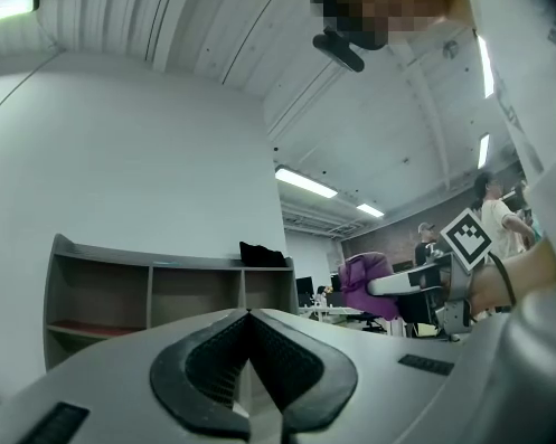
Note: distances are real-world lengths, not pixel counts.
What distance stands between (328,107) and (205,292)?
1.991 meters

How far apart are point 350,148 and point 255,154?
1735 mm

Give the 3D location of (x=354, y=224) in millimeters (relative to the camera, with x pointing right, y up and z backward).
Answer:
(2121, -58, -4636)

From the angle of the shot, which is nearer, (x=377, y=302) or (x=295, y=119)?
(x=377, y=302)

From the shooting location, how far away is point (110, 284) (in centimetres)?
36.4

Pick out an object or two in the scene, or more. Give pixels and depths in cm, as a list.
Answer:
- shelf [160,301]: 45.6 cm

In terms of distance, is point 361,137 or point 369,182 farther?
point 369,182

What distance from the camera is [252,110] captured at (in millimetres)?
1273

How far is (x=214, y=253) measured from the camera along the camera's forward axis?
64.9 centimetres

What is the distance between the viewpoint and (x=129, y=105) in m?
0.601

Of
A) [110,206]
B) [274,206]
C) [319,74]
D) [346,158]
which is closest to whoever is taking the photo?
[110,206]

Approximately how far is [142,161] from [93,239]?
0.396 metres

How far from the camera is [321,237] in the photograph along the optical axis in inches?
190.67

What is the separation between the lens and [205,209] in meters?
0.693

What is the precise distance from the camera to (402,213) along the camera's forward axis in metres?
4.152

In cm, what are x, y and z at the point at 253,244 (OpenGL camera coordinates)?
(-11.5, -10.6, -78.5)

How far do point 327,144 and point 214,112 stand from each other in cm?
157.8

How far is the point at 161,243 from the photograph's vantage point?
0.528 metres
